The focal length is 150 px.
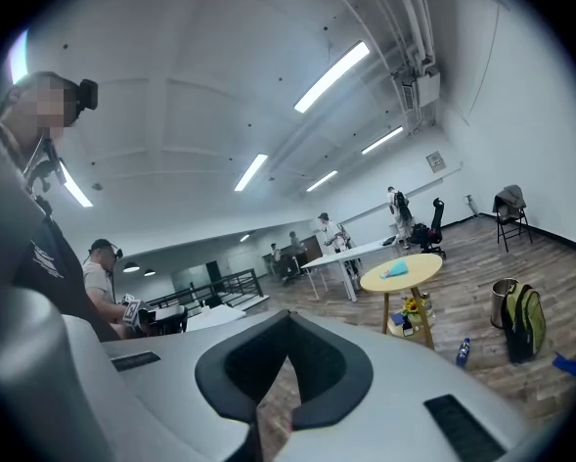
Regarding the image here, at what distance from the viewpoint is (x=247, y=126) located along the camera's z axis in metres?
3.018

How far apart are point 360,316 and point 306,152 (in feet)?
15.160

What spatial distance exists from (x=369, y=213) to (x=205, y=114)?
6.169 meters

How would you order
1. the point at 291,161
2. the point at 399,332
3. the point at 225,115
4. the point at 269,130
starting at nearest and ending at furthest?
the point at 399,332
the point at 225,115
the point at 269,130
the point at 291,161

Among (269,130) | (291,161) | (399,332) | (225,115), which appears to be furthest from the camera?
(291,161)

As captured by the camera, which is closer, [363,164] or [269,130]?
[269,130]

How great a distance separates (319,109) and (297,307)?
15.050ft

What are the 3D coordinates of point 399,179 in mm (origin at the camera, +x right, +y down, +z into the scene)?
(4111, -1927, 4577)

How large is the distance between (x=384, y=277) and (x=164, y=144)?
178.00 inches

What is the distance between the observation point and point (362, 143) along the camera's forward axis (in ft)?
13.794

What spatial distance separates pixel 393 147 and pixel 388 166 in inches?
31.26

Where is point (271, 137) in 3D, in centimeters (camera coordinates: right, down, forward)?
(-43.8, -248.6, 356.3)

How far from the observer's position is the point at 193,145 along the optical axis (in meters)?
2.922

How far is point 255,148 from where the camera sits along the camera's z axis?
3775mm

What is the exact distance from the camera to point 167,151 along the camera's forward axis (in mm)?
2704

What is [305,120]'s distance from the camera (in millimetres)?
3216

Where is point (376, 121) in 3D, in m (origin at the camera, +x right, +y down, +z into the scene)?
(2.687, -3.365, 3.571)

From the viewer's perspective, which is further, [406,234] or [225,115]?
[406,234]

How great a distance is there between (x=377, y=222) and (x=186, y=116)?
22.080 ft

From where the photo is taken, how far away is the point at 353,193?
19.432ft

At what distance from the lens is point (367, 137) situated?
13.291ft

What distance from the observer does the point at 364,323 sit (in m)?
1.663

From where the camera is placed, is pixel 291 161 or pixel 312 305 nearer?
pixel 312 305
